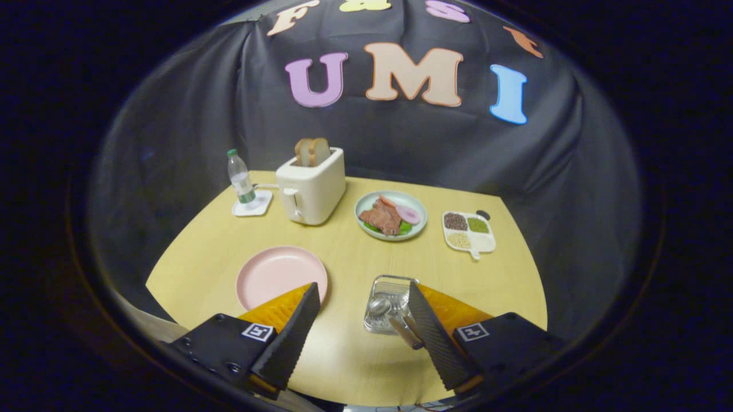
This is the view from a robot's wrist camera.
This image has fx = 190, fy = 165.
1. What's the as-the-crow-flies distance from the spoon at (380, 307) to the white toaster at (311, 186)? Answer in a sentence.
The white toaster at (311, 186) lies at a distance from the spoon at (380, 307) of about 332 mm.
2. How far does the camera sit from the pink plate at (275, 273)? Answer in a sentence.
In camera coordinates, the pink plate at (275, 273) has a depth of 365 mm.
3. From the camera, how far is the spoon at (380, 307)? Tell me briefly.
The spoon at (380, 307) is at a depth of 293 mm.
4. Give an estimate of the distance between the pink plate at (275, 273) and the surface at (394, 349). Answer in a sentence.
The 3D distance between the pink plate at (275, 273) and the surface at (394, 349) comes to 310 mm.
